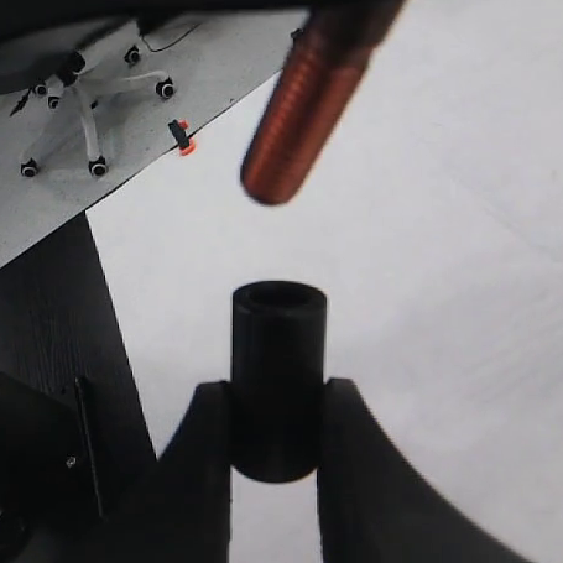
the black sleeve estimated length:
0.038 meters
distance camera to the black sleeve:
0.106 meters
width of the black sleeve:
0.017 meters
